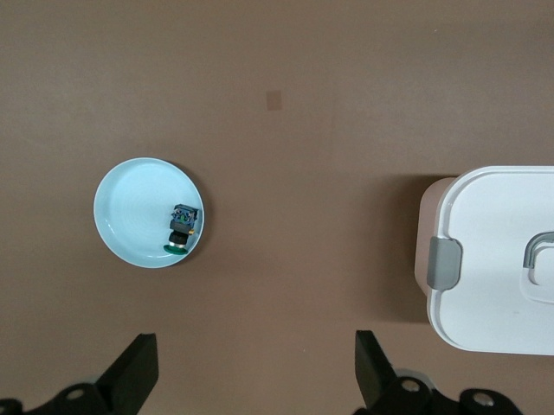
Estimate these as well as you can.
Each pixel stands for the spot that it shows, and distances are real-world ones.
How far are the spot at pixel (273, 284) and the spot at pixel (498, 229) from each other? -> about 343 mm
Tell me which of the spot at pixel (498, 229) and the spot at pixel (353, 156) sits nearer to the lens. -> the spot at pixel (498, 229)
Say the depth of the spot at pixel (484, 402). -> about 93 mm
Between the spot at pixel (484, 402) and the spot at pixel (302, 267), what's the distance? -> about 482 mm
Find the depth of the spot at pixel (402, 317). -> about 580 mm
